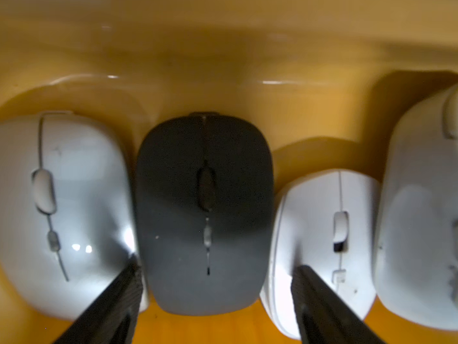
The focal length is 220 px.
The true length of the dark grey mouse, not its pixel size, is 89 mm.
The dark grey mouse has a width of 53 mm.
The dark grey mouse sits 79 mm from the camera.
